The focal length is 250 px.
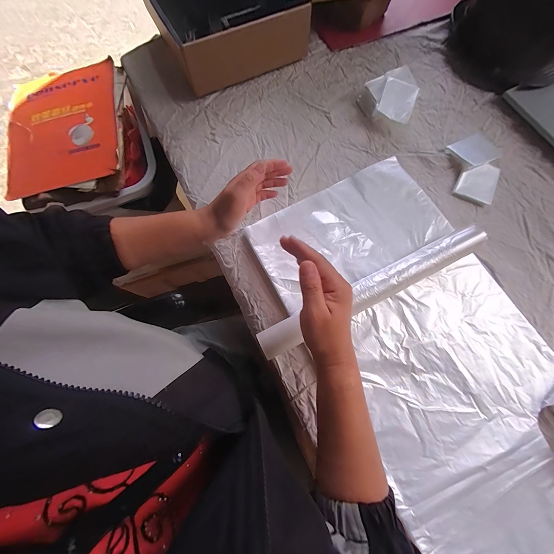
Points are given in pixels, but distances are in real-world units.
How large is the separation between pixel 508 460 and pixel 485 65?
71.0cm

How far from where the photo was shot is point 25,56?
1272mm

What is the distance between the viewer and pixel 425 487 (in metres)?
0.320

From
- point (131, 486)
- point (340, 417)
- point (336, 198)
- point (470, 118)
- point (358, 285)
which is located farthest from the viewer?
point (470, 118)

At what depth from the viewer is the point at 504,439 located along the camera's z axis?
0.335m

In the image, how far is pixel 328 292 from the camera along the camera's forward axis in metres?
0.246

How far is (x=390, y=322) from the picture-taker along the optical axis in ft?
1.245

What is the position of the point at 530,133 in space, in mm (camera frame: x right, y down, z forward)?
(495, -280, 493)

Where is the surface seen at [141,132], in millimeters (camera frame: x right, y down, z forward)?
(-320, -343, 596)

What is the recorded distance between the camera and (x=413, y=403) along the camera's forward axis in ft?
1.155

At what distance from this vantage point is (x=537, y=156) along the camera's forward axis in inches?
18.61

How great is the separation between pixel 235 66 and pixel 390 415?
26.05 inches

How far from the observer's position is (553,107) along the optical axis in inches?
19.70

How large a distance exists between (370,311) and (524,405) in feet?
0.773

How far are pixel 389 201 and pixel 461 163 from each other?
0.167m

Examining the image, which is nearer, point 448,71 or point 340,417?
point 340,417

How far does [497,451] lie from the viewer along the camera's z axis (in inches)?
13.01

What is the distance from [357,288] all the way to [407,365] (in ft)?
0.443

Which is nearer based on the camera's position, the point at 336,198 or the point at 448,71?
the point at 336,198

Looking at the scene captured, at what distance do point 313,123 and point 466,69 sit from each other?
363mm

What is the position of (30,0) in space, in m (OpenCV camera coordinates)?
(-1.305, -1.465, 1.336)

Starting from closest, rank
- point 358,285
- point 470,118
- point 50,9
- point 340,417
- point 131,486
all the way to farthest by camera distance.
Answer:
point 131,486
point 340,417
point 358,285
point 470,118
point 50,9
